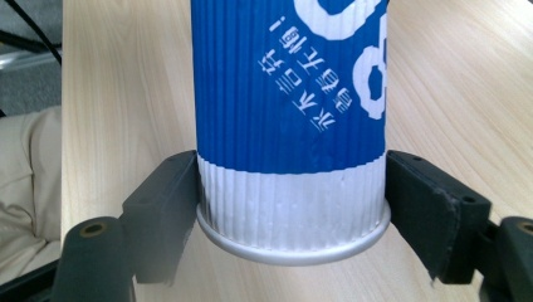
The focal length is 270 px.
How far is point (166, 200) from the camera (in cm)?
6.7
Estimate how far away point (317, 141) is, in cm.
6.8
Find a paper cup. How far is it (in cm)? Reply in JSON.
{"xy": [291, 63], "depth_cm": 6.4}
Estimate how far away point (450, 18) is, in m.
0.355
